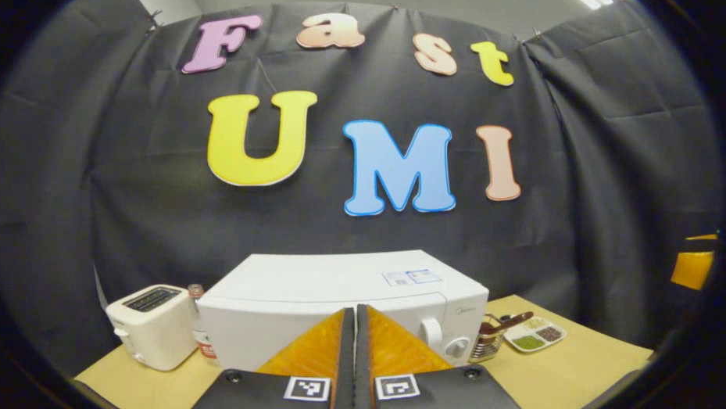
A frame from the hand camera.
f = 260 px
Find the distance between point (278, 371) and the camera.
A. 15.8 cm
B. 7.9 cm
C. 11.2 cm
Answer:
B
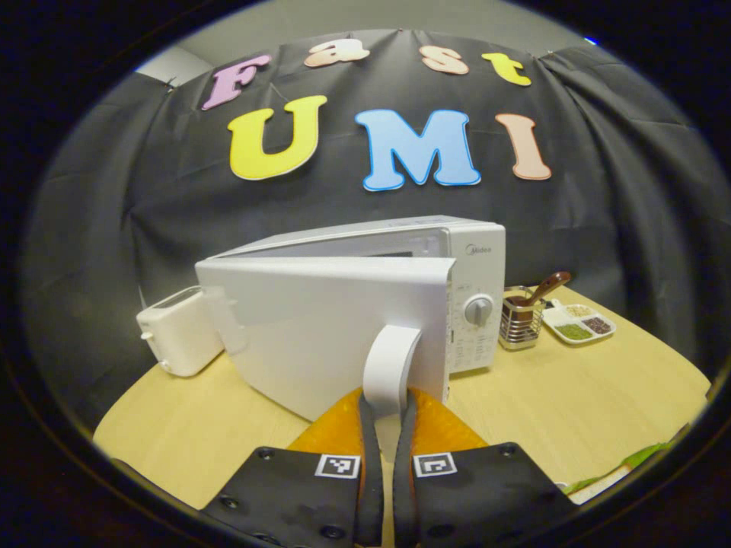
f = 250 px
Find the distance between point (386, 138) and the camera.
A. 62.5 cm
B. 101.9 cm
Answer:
A
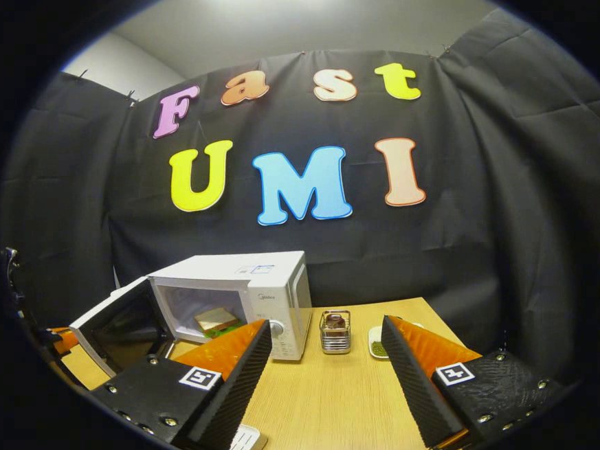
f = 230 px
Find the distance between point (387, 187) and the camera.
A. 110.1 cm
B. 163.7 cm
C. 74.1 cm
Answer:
C
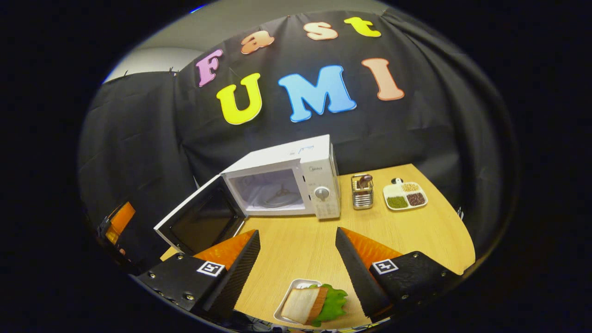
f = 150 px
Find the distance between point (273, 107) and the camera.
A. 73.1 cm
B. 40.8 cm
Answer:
A
